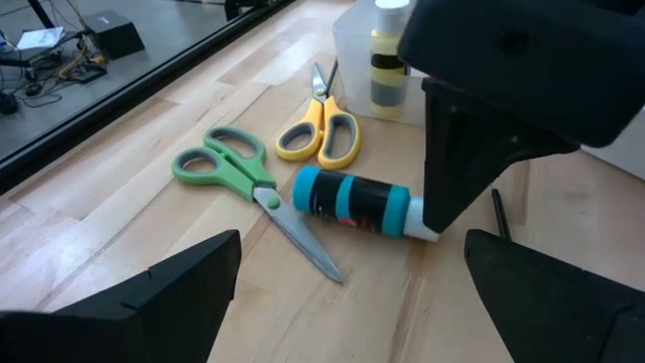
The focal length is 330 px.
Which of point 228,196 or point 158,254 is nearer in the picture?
point 158,254

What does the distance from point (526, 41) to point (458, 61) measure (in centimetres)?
1.6

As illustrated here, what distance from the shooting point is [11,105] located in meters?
2.366

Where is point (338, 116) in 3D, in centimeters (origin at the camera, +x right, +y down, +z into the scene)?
(1.2, -6.6, 31.6)

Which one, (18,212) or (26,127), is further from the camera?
(26,127)

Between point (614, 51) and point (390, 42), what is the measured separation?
0.693 ft

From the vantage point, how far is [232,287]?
0.101 meters

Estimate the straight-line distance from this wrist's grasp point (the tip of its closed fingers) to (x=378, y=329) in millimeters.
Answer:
102

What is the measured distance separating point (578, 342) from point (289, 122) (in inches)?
11.80

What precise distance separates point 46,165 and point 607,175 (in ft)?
1.629

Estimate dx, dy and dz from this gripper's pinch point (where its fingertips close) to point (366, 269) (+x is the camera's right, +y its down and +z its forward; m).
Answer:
(0.016, 0.036, 0.104)

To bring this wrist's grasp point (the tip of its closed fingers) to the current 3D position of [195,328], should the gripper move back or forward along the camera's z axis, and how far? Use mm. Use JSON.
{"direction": "back", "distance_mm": 32}

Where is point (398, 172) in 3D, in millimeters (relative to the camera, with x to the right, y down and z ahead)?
(61, -10, 272)

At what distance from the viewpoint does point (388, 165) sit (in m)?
0.279

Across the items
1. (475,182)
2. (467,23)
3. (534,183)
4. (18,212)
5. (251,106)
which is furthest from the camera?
(251,106)

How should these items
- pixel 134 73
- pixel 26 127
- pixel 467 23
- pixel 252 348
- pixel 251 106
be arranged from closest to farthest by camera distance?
pixel 467 23, pixel 252 348, pixel 251 106, pixel 26 127, pixel 134 73

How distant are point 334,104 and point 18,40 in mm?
3918

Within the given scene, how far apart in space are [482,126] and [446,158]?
2.1 cm

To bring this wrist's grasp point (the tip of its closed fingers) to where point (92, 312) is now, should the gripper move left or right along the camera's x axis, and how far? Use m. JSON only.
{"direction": "left", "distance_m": 0.050}

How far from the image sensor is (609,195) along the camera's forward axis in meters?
0.239

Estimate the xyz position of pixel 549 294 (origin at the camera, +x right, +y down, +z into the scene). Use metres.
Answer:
(0.050, 0.025, 0.073)

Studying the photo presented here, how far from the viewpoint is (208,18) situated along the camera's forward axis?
11.023 feet

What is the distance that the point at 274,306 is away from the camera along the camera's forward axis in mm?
201

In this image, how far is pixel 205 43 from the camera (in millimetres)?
460

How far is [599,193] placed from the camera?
0.789ft

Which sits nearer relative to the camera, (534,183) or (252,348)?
(252,348)

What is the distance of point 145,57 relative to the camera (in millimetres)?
2818
